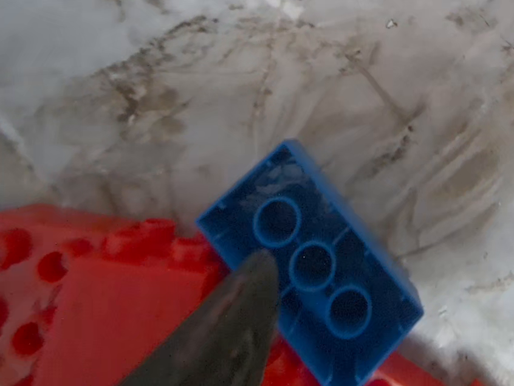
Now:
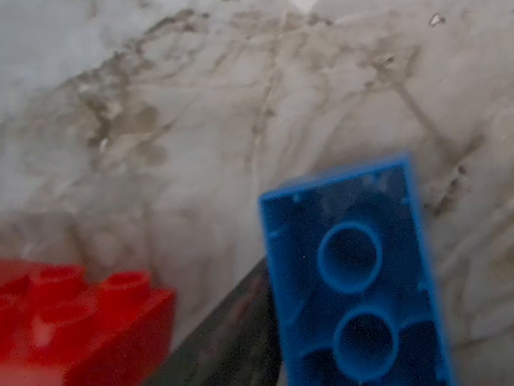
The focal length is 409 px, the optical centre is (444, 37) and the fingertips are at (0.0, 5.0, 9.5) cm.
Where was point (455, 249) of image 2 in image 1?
[407, 184]
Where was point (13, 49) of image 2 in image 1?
[50, 46]
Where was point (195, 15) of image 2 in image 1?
[207, 20]
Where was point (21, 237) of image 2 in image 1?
[59, 195]
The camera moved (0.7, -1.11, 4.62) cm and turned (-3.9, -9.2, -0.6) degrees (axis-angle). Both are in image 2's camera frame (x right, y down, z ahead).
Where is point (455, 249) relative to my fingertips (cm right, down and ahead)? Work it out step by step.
In image 1: (407, 184)
Lens distortion: small
With the camera's turn undone = (407, 184) rotated by (3.9, 9.2, 0.6) degrees = (472, 153)
Disparity in y = 153 − 249 = -96 px
Pixels from centre = 153 − 37 = 116 px
Depth = (focal length × move down − pixels from centre × move ahead) / disparity = (409 × (-1.11) − 116 × 4.62) / (-96) = (-453.99 − 535.92) / (-96) = -989.91 / (-96) = 10.3 cm
Right of the camera ≈ 0.3 cm
Down from the camera ≈ 5.0 cm
From the fingertips = (right, down, depth) − fingertips = (0.3, 5.0, 10.3) − (0.0, 5.0, 9.5) = (0.3, 0.0, 0.8) cm
Would closing now pinch that exact spot? maybe
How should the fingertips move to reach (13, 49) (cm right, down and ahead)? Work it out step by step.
In image 1: (50, 46)
Lens distortion: small
With the camera's turn undone = (50, 46) rotated by (3.9, 9.2, 0.6) degrees = (160, 15)
Disparity in x = 160 − 13 = 147 px
Pixels from centre = 160 − 444 = -284 px
Depth = (focal length × move right − pixels from centre × move ahead) / disparity = (409 × 0.7 − (-284) × 4.62) / 147 = (286.3 − (-1312.08)) / 147 = 1598.38 / 147 = 10.9 cm
Right of the camera = (x − centre x) × depth / focal length = (13 − 444) × 10.9 / 409 = -11.5 cm
Down from the camera = (y − centre y) × depth / focal length = (49 − 37) × 10.9 / 409 = 0.3 cm
From the fingertips = (right, down, depth) − fingertips = (-11.5, 0.3, 10.9) − (0.0, 5.0, 9.5) = (-11.5, -4.7, 1.4) cm
Would closing now pinch that exact spot? no
